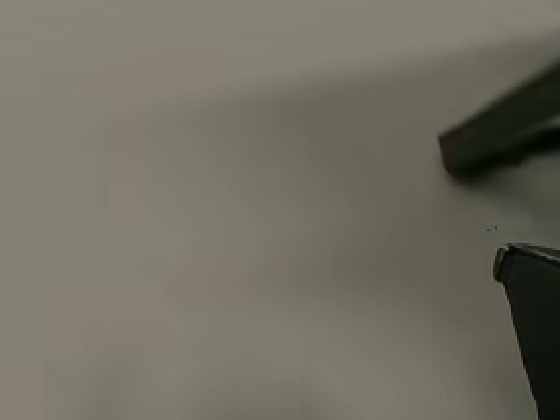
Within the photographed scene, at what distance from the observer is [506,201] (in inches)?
7.44

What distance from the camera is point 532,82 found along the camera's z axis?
0.149 m

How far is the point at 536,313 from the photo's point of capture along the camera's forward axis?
100 millimetres

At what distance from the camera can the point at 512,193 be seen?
191mm

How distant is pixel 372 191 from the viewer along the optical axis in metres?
0.195

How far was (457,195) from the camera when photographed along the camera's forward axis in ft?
0.626
